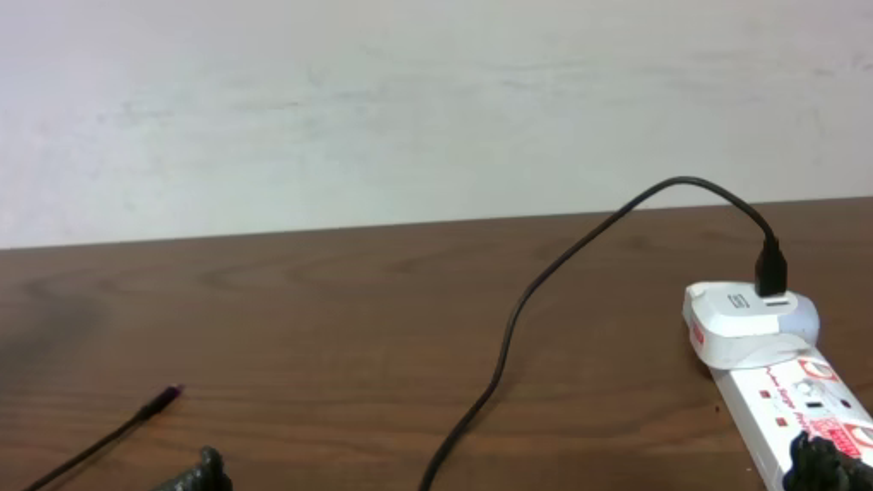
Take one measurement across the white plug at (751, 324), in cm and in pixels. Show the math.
Real size: about 5.1 cm
Endpoints: (751, 284), (751, 366)
Apparent size = 366 - 284 = 82 px
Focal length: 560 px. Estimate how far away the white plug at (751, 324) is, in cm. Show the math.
Depth = focal length * real size / apparent size = 560 * 5.1 / 82 = 34.8 cm
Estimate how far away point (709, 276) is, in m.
0.470
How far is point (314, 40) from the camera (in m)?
0.522
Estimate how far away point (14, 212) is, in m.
0.633
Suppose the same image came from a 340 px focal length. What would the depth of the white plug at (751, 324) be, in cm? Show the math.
Depth = focal length * real size / apparent size = 340 * 5.1 / 82 = 21.1 cm
